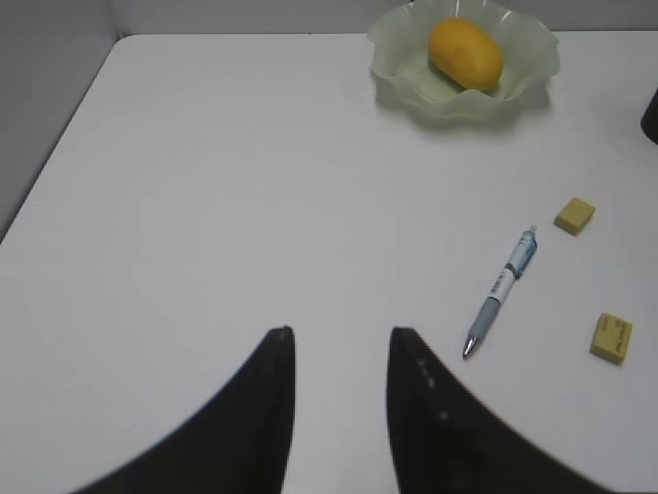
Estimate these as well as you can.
Q: Which side edge of the image, left or right, would the pen at (521,254) reach first if pushed sideways along the shortest route out?
A: right
Q: Bucketing x into two bins where bin 0 is the right half, which does the pen at (521,254) fall in, column 1 or column 0?
A: column 0
